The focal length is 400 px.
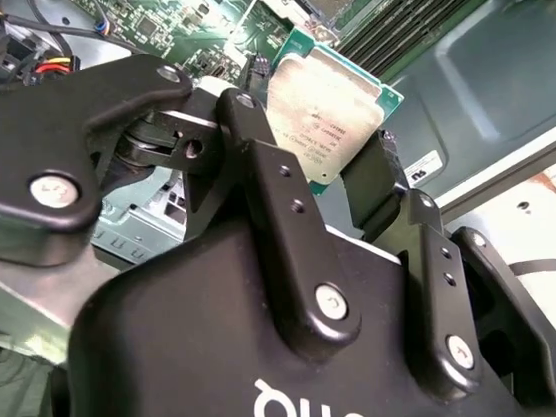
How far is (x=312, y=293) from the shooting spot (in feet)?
0.220

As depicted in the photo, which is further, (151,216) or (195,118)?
(151,216)

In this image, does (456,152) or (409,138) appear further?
(409,138)

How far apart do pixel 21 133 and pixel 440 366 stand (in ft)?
0.271

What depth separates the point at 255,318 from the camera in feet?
0.223

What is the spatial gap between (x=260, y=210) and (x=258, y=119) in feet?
0.126

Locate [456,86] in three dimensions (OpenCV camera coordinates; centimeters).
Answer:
(11.5, -7.9, 25.0)

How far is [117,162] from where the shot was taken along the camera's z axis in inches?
4.27

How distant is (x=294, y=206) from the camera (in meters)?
0.085

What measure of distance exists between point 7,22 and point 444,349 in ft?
1.071

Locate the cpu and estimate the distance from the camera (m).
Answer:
[325, 108], 0.141 m

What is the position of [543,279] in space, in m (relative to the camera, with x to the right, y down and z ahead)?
(0.229, 0.061, 0.334)

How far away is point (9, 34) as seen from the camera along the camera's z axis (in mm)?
261

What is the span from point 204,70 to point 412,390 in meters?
0.289

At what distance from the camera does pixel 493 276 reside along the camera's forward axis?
112 millimetres

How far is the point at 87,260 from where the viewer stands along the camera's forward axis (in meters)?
0.070

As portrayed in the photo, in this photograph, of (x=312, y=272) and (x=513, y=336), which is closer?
(x=312, y=272)

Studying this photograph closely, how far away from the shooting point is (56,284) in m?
0.064
